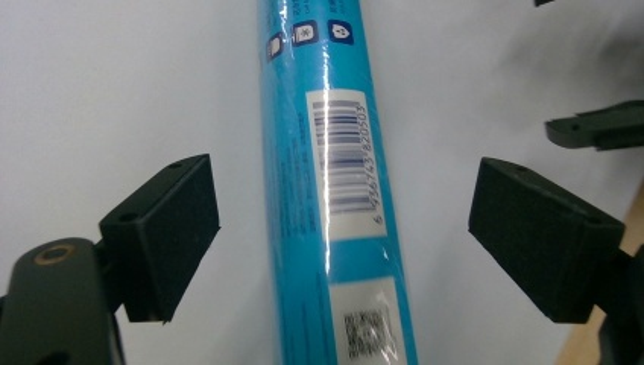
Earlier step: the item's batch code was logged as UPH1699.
Question: Looking at this photo, what's the depth of pixel [388, 38]?
Answer: 21.6 cm

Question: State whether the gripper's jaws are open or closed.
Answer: Open

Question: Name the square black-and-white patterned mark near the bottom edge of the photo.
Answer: A QR code

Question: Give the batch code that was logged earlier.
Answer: UPH1699

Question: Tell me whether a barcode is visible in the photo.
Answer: Yes, a barcode is visible.

